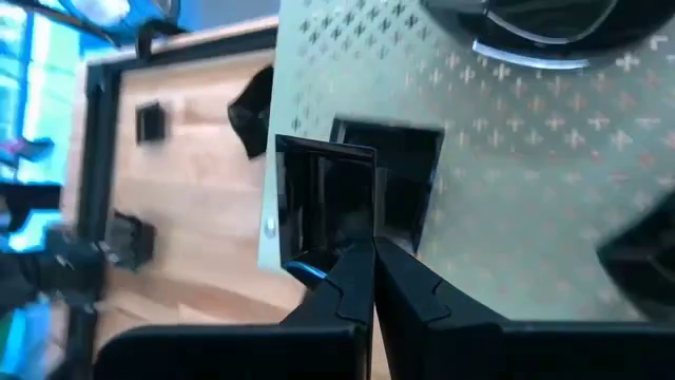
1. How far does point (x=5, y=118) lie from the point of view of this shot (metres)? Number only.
2.560
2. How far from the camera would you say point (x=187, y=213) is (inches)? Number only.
20.0
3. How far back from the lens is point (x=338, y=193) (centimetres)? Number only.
12.6
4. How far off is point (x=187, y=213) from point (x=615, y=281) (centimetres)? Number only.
50.5
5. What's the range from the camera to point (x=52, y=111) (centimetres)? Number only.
251.7
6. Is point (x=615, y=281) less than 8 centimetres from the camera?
no
